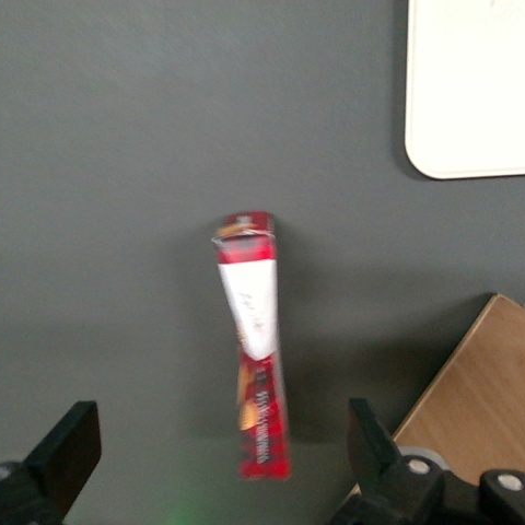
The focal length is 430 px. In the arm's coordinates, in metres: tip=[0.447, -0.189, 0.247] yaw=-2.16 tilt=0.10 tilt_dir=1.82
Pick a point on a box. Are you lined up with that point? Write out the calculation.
Box: pixel (257, 360)
Where the gripper would land: (245, 297)
Gap right in the picture ≈ 0.007 m
Gap up in the picture ≈ -0.050 m
Picture right, in the arm's axes = (cos(yaw), sin(yaw)) = (cos(-2.16), sin(-2.16)) = (-0.556, -0.831)
Picture up, in the arm's axes = (-sin(yaw), cos(yaw)) = (0.831, -0.556)
Move = gap right × picture right + gap up × picture up = 0.007 × (-0.556, -0.831) + (-0.050) × (0.831, -0.556) = (-0.045, 0.022) m
New position = tip + move = (0.447, -0.189) + (-0.045, 0.022) = (0.402, -0.167) m
Length of the move = √((-0.045)² + 0.022²) = 0.050 m
Lined up (within 0.02 m)? 0.050 ≥ 0.02, so no
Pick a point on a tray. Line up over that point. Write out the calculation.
Tray: pixel (511, 88)
Where the gripper would land: (245, 297)
Gap right in the picture ≈ 0.214 m
Gap up in the picture ≈ 0.147 m
Picture right, in the arm's axes = (cos(yaw), sin(yaw)) = (cos(-2.16), sin(-2.16)) = (-0.556, -0.831)
Picture up, in the arm's axes = (-sin(yaw), cos(yaw)) = (0.831, -0.556)
Move = gap right × picture right + gap up × picture up = 0.214 × (-0.556, -0.831) + 0.147 × (0.831, -0.556) = (0.003, -0.260) m
New position = tip + move = (0.447, -0.189) + (0.003, -0.260) = (0.450, -0.449) m
Length of the move = √(0.003² + (-0.260)²) = 0.260 m
Already lined up (within 0.02 m)? 0.260 ≥ 0.02, so no
